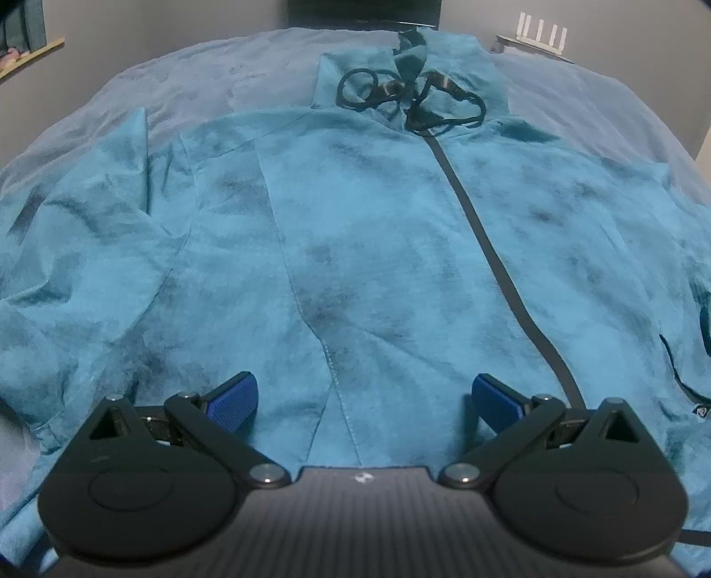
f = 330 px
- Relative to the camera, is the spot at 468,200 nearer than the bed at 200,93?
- Yes
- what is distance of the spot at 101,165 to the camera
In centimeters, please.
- Estimated at 20.7 centimeters.
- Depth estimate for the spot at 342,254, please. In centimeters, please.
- Approximately 20.6 centimeters.
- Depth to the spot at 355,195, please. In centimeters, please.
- Its depth is about 24.6 centimeters.
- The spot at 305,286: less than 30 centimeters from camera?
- Yes
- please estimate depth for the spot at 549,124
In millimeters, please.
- The spot at 549,124 sits about 419 millimeters away.
